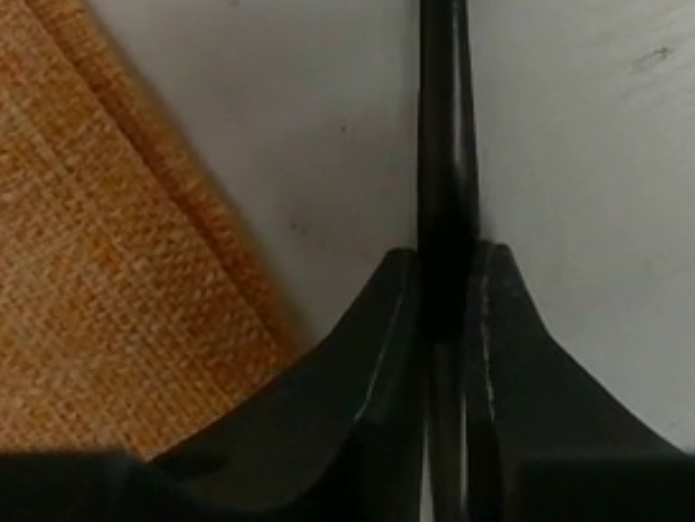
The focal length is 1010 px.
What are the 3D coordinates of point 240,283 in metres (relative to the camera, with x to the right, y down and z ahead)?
(-0.015, 0.003, 0.148)

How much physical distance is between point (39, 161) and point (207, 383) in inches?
1.49

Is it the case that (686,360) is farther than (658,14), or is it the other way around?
(686,360)

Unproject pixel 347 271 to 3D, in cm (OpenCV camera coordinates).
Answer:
(0.0, 0.1, 15.1)

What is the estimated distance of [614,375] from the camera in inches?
6.08

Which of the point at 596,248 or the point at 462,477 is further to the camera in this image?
the point at 596,248

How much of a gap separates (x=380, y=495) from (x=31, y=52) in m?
0.101

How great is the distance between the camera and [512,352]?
100 mm

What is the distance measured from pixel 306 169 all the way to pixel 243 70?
0.054 ft

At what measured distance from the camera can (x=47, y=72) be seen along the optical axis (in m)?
0.128

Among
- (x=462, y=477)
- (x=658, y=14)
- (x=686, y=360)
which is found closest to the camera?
(x=462, y=477)

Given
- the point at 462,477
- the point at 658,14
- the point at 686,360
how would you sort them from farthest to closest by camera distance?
the point at 686,360 → the point at 658,14 → the point at 462,477

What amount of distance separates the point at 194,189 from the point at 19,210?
0.022m

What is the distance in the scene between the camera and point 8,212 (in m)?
0.137

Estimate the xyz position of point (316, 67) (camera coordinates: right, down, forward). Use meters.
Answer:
(-0.004, -0.027, 0.138)

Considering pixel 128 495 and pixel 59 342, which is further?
pixel 59 342

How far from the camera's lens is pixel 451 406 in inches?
3.48

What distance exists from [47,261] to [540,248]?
6.8 centimetres

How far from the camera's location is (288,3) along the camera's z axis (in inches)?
5.28

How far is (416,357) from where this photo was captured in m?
0.100

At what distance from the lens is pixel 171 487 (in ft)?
0.120

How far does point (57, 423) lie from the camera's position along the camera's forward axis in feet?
0.506
